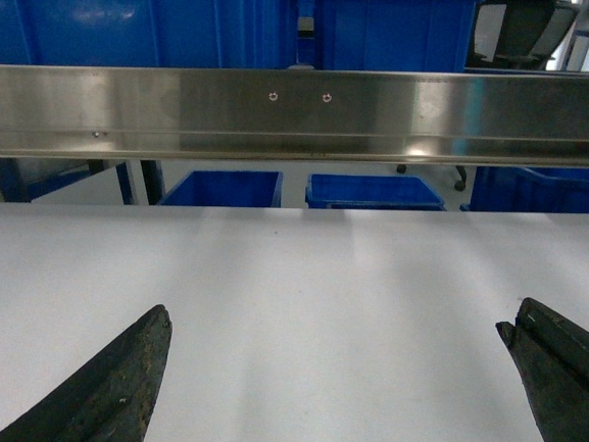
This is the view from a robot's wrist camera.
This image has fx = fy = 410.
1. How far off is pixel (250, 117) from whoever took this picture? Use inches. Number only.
18
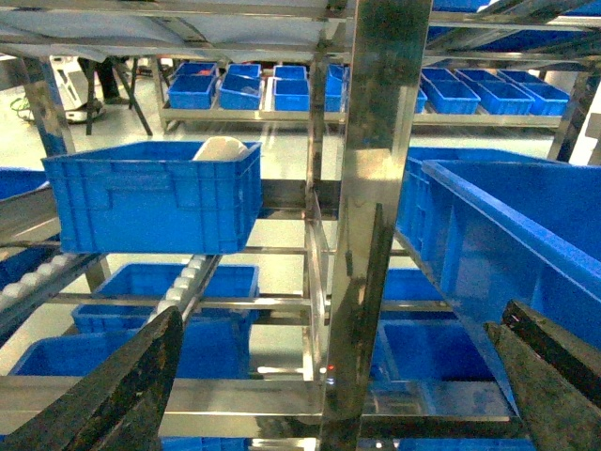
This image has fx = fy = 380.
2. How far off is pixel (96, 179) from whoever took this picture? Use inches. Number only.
24
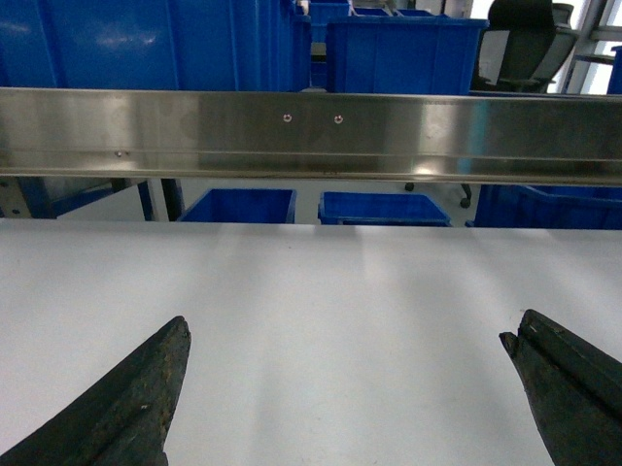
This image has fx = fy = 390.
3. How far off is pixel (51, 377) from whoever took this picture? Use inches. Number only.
13
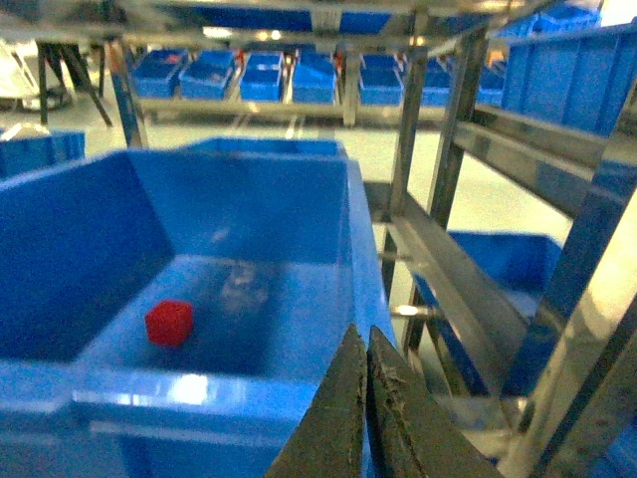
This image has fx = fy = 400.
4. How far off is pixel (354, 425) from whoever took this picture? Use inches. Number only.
3
